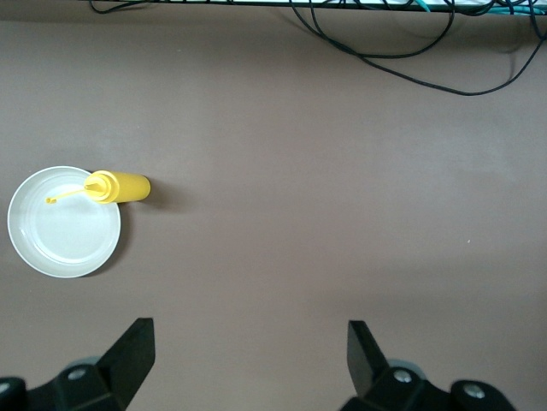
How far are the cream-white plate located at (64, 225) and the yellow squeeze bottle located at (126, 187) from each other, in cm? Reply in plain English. 20.4cm or so.
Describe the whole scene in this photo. A white plate sits on the left of a plain greyish-beige surface, with a yellow squeeze bottle lying partly over its edge. Black cables loop along the top of the view. Two dark gripper parts with visible bolts reach in from the bottom.
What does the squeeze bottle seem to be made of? Plastic
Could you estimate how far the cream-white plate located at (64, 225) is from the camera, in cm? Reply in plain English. It's 60.0cm away.
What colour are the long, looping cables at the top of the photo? Mostly black
